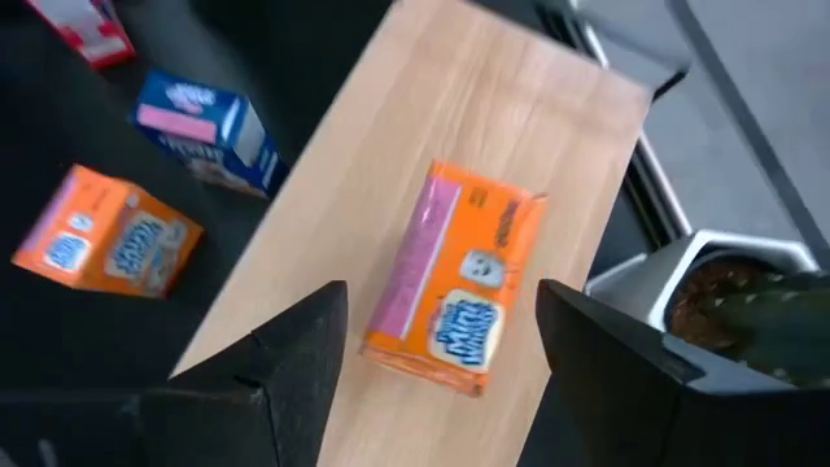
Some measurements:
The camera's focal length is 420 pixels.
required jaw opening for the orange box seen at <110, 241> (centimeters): 7.5
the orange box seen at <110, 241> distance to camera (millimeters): 280
